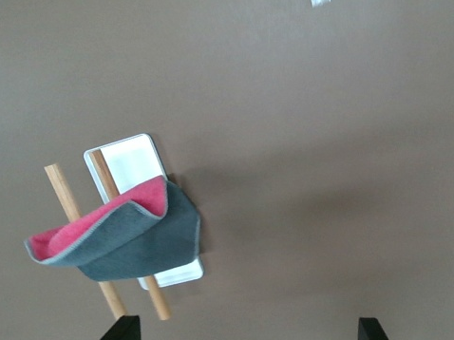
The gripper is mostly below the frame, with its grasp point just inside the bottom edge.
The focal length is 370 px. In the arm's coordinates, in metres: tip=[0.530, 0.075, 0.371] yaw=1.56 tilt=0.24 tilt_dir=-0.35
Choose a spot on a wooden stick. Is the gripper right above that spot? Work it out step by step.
Wooden stick: at (55, 175)
Where the gripper would land: (288, 145)
Error right in the image ≈ -0.256 m
Error up in the image ≈ -0.004 m
Image right, in the arm's axes = (cos(yaw), sin(yaw)) = (cos(1.56), sin(1.56)) = (0.011, 1.000)
Image up, in the arm's axes = (-sin(yaw), cos(yaw)) = (-1.000, 0.011)
Move = error right × image right + error up × image up = -0.256 × (0.011, 1.000) + (-0.004) × (-1.000, 0.011) = (0.001, -0.256) m
New position = tip + move = (0.530, 0.075) + (0.001, -0.256) = (0.531, -0.181) m
Length of the move = √(0.001² + (-0.256)²) = 0.256 m
Lined up (within 0.02 m)? 0.256 ≥ 0.02, so no
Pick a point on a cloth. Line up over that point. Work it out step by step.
Cloth: at (143, 233)
Where the gripper would land: (288, 145)
Error right in the image ≈ -0.179 m
Error up in the image ≈ -0.090 m
Image right, in the arm's axes = (cos(yaw), sin(yaw)) = (cos(1.56), sin(1.56)) = (0.011, 1.000)
Image up, in the arm's axes = (-sin(yaw), cos(yaw)) = (-1.000, 0.011)
Move = error right × image right + error up × image up = -0.179 × (0.011, 1.000) + (-0.090) × (-1.000, 0.011) = (0.088, -0.180) m
New position = tip + move = (0.530, 0.075) + (0.088, -0.180) = (0.618, -0.105) m
Length of the move = √(0.088² + (-0.180)²) = 0.200 m
Already lined up (within 0.02 m)? 0.200 ≥ 0.02, so no
